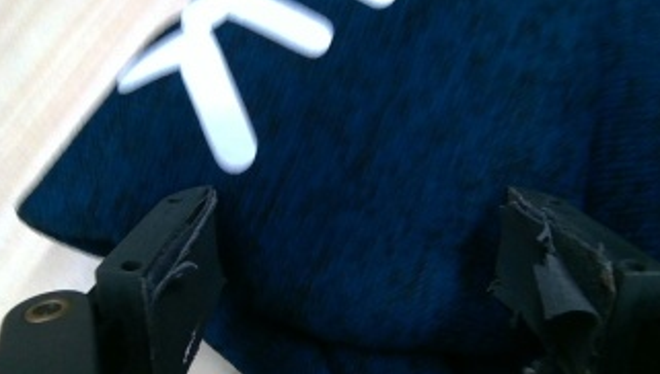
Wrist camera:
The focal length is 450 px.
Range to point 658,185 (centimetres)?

10.8

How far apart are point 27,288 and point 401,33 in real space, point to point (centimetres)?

13.6

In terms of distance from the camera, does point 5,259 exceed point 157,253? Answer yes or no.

Yes.

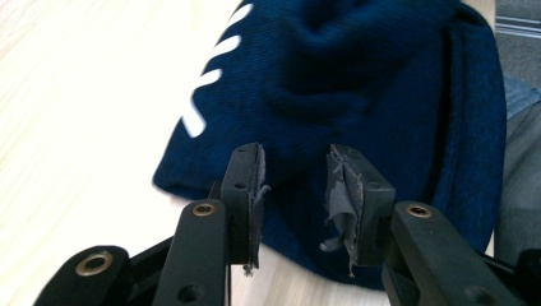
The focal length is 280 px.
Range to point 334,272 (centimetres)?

14.3

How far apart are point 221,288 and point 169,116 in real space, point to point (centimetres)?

18.9

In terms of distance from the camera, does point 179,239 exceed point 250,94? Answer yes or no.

No.

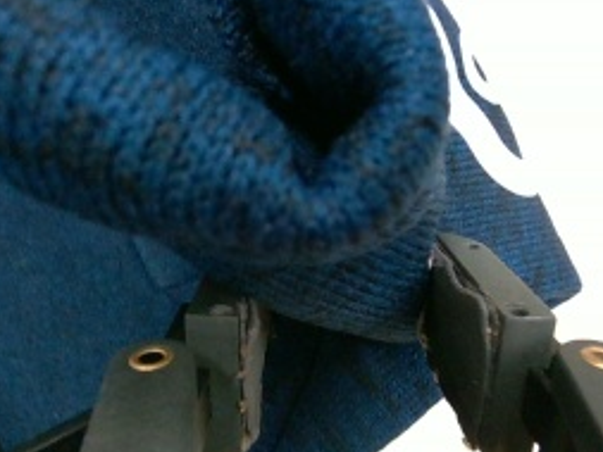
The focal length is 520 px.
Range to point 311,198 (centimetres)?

6.5

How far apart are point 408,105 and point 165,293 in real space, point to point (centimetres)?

10.4

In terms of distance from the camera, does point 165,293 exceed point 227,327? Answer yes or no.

Yes.

